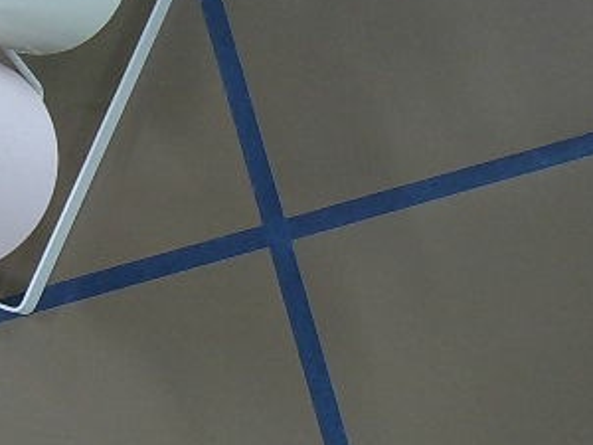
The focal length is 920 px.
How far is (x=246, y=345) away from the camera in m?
0.39

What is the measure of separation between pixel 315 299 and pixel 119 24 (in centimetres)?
15.0

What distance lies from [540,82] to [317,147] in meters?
0.10

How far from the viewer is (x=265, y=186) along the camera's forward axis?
401mm

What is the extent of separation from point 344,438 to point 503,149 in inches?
5.59

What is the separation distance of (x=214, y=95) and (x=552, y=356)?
7.26 inches

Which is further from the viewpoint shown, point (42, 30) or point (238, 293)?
point (238, 293)

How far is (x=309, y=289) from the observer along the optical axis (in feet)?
1.29

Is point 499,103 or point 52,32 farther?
point 499,103

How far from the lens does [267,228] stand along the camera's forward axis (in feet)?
1.30

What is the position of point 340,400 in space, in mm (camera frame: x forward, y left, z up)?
(383, -19, -75)

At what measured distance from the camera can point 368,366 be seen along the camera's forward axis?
1.263ft

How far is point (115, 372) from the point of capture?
0.39 meters

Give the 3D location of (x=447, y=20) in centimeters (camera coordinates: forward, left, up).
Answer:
(41.1, -6.7, 9.0)

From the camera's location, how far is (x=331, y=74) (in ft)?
1.34

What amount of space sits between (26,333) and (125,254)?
0.174 feet

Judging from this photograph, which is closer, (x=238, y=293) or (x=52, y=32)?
(x=52, y=32)

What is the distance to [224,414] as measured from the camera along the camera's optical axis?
383mm

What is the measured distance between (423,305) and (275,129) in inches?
3.95

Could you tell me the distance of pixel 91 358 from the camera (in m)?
0.39

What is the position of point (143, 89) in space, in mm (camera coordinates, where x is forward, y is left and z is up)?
(411, 67, 58)
